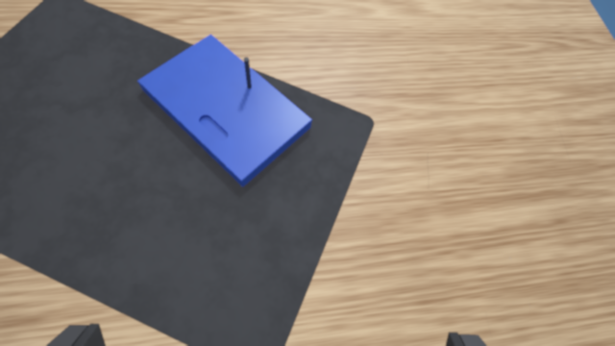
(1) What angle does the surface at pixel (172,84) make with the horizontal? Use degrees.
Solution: 0
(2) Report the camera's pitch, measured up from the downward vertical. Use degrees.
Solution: 24
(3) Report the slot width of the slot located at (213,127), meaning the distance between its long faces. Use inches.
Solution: 0.4
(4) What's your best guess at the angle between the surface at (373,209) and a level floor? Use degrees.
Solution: 0
